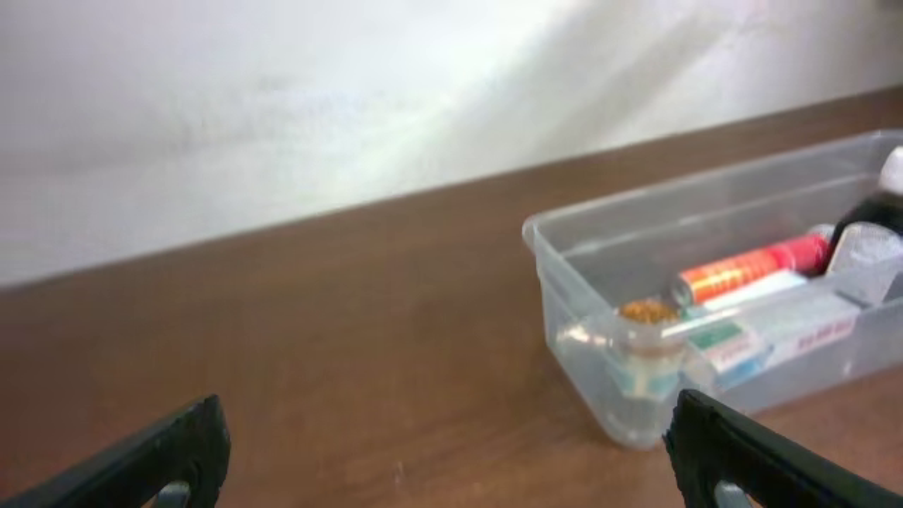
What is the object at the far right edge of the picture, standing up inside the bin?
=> It is a dark bottle with a white cap.
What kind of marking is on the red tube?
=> Yellow-orange printed markings
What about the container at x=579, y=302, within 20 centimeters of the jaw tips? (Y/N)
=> Y
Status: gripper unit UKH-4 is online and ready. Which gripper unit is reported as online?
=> UKH-4
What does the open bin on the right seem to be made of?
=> It seems to be made of clear plastic.
